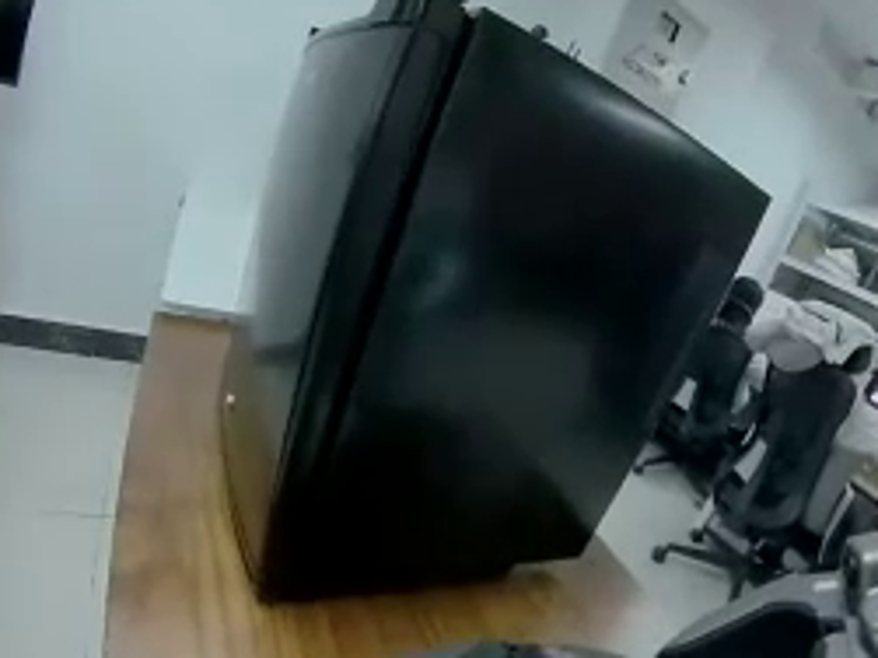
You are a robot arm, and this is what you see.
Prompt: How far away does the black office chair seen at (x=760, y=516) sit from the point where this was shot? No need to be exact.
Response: Around 174 cm.

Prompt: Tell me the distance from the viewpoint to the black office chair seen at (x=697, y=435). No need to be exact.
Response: The camera is 260 cm from the black office chair seen at (x=697, y=435).

